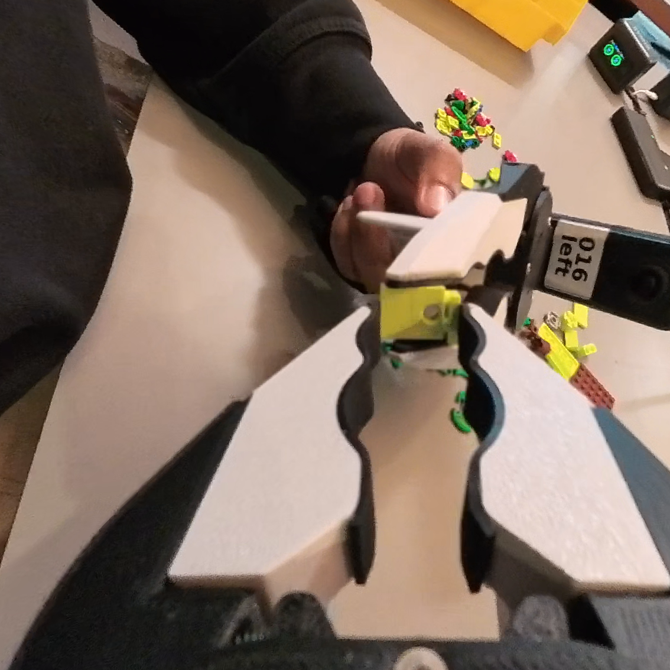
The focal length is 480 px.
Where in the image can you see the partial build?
(579, 372)

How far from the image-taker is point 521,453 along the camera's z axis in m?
0.077

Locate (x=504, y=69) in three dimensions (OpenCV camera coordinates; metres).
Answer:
(0.195, -0.297, 0.518)

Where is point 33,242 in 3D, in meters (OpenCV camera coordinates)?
(-0.117, -0.036, 0.220)

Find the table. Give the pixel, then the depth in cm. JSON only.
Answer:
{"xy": [223, 335], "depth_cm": 27.0}

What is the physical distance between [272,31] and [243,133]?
0.062m

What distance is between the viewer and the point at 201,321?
0.270 meters

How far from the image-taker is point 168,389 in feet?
0.817

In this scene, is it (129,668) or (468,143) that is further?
(468,143)

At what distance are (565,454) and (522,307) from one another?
0.573 ft

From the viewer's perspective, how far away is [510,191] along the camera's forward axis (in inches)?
6.84

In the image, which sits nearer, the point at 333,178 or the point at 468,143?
the point at 333,178

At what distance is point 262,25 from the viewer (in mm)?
293

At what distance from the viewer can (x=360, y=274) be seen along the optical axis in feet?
0.832

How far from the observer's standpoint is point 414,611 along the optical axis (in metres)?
0.247

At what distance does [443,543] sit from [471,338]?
19.6 cm

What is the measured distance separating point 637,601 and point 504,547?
1.8 cm

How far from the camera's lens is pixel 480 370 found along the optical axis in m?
0.099

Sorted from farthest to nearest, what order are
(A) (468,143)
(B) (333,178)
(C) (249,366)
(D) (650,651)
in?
(A) (468,143) > (B) (333,178) > (C) (249,366) > (D) (650,651)
